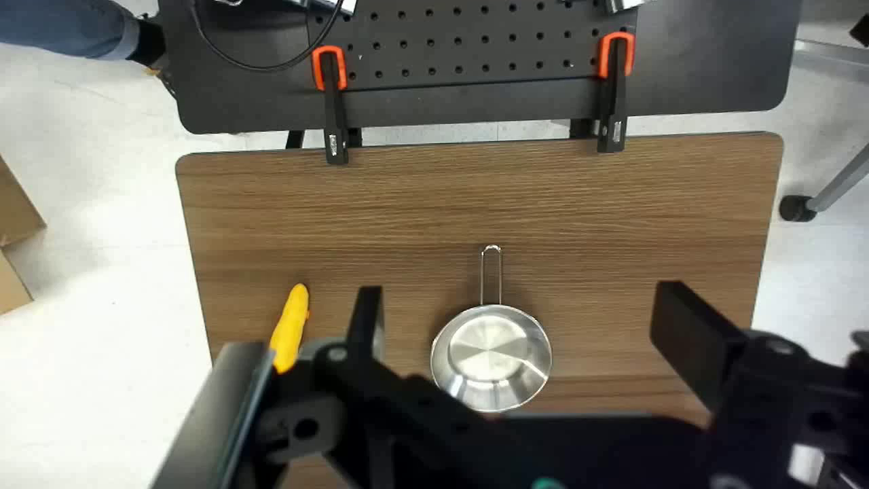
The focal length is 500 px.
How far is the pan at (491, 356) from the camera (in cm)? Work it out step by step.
Real size ~ 11.7 cm
Edges: (458, 313), (553, 361)
Size in the image = sqrt((553 - 458)**2 + (361 - 313)**2) = 106 px
Depth = focal length * real size / size in the image = 500 * 11.7 / 106 = 55.2 cm
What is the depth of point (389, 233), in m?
0.539
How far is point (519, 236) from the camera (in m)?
0.541
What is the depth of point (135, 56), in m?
0.991
